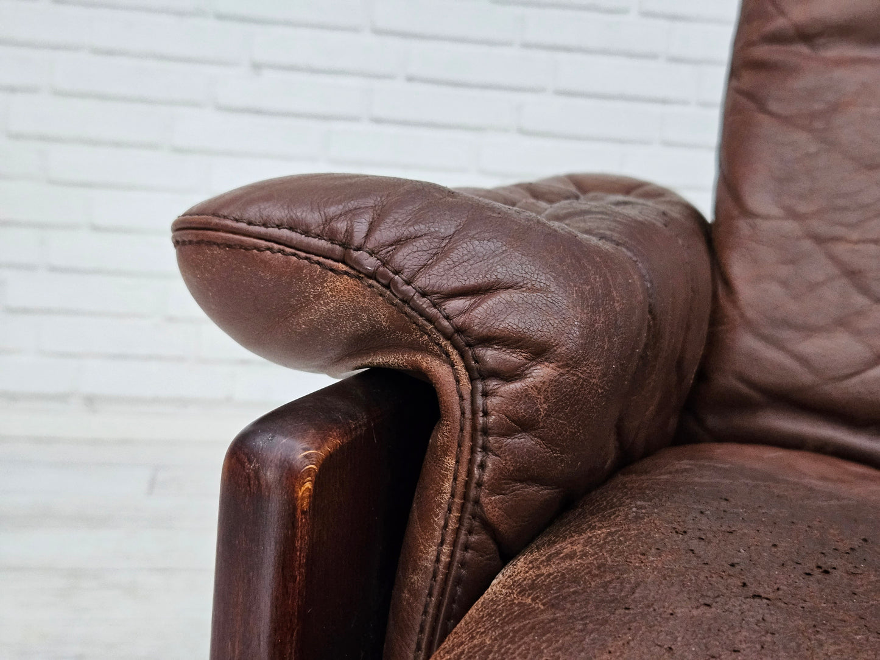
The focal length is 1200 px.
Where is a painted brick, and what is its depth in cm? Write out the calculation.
Location: (168, 37)
Opposite edges: (92, 28), (245, 45)
Apparent span = √((245 - 92)² + (45 - 28)²) = 154 px
Physical span ≈ 22.0 cm
Depth = focal length · physical span / apparent span = 1200 · 22.0 / 154 = 171.4 cm
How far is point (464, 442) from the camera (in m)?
0.870
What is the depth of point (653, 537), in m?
0.873
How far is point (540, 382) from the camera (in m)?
0.869
